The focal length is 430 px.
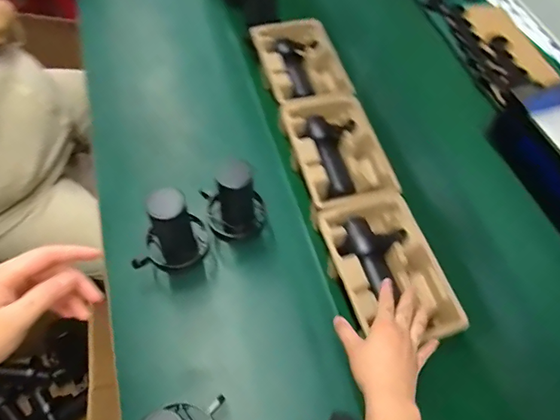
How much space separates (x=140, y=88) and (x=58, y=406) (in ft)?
2.971

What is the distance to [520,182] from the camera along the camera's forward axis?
86.7cm

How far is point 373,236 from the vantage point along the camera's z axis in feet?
2.232

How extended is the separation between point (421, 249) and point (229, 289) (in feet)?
1.026

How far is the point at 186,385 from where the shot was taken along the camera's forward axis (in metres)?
0.662

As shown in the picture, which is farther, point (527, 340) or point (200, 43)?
point (200, 43)

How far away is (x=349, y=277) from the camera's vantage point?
628 mm

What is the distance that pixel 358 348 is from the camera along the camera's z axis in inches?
19.49

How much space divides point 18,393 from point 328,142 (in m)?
1.113

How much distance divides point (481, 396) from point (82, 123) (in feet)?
3.634

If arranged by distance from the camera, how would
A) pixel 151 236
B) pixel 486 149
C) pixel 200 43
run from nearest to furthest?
pixel 151 236, pixel 486 149, pixel 200 43

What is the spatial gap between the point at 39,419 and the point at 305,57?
117.4 centimetres

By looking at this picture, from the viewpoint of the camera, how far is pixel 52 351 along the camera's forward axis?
1246mm

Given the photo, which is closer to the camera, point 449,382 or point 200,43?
point 449,382

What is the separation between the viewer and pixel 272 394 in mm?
625

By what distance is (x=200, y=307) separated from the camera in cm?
71.5

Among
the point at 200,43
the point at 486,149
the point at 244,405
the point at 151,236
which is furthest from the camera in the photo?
the point at 200,43

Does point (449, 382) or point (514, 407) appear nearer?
point (514, 407)

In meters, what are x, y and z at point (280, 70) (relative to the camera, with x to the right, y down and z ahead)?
(0.001, -0.268, 0.835)

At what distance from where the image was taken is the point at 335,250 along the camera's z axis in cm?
64.5

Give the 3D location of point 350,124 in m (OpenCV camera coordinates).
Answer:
(0.127, -0.153, 0.780)

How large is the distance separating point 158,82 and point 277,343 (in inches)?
25.67

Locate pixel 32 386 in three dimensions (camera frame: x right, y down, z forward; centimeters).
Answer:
(-69.6, 49.6, 122.0)
